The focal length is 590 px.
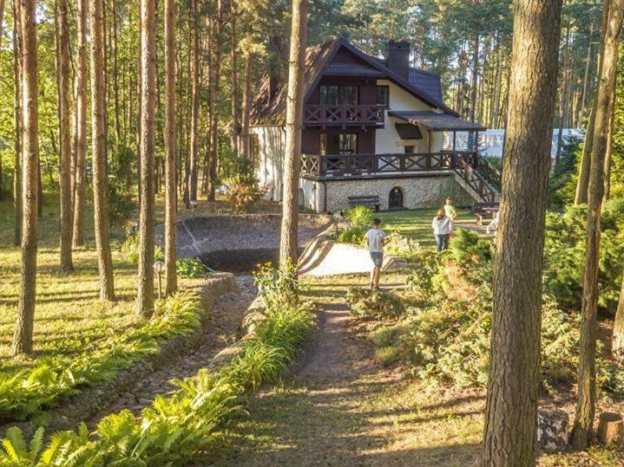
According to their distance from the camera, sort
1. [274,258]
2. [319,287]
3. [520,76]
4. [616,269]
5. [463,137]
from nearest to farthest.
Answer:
1. [520,76]
2. [616,269]
3. [319,287]
4. [274,258]
5. [463,137]

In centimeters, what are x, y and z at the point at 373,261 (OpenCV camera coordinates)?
(140, 63, 1345)

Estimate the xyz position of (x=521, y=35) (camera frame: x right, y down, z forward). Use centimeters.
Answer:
(167, -158, 474)

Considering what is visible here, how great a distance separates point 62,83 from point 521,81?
1531 cm

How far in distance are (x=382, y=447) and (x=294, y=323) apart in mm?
3902

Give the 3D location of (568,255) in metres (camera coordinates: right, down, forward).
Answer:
(4.04, 0.34, 9.37)

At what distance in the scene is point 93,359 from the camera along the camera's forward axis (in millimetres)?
9057

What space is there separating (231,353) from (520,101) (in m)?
6.65

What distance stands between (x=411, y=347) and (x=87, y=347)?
18.0ft

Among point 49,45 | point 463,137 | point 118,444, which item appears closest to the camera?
point 118,444

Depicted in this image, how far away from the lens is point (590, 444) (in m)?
6.46

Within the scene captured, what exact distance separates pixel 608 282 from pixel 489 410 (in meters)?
5.02

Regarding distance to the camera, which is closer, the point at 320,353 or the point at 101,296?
the point at 320,353

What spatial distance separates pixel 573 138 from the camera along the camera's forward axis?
30.1m

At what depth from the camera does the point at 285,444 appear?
23.2 ft

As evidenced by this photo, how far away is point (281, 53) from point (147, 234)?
22405mm

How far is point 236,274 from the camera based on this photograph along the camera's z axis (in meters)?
19.7

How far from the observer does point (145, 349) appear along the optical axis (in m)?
9.74

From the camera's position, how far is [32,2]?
340 inches

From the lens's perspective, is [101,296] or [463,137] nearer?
[101,296]

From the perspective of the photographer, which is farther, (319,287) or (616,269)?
(319,287)

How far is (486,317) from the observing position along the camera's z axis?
9.30m

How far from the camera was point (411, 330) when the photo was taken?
9902 mm
